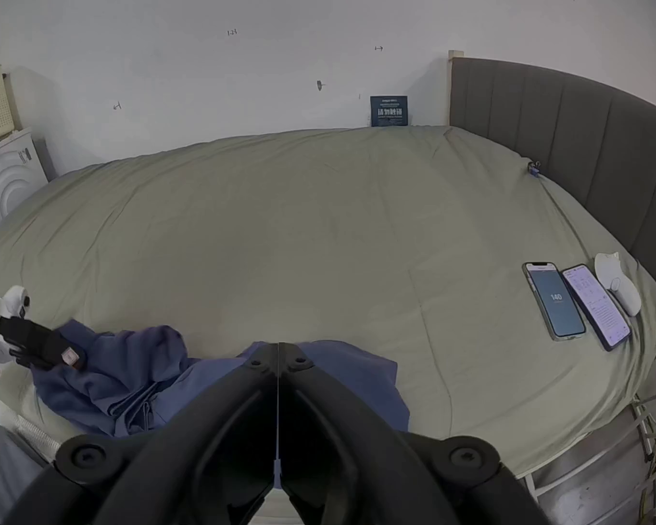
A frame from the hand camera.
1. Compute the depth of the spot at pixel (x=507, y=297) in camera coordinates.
35 centimetres.
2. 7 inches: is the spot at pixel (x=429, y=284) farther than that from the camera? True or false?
True.
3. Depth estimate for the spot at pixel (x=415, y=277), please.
38 centimetres.
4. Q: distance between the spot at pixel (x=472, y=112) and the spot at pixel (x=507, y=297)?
84 centimetres.
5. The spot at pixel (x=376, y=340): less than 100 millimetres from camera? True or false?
False.
